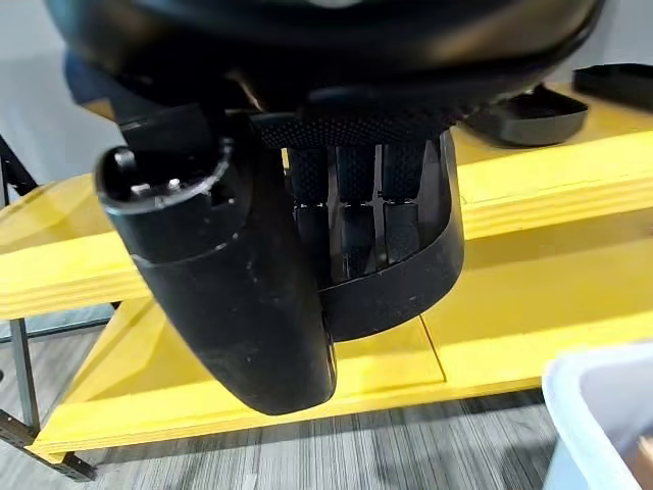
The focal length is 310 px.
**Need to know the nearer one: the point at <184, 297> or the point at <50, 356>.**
point at <184, 297>

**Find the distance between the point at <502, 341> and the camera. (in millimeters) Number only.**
534

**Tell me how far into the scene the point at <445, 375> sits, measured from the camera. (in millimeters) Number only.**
519

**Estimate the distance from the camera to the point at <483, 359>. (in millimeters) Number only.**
521

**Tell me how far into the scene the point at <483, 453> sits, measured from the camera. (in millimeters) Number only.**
561

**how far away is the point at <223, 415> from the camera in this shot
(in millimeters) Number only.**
536

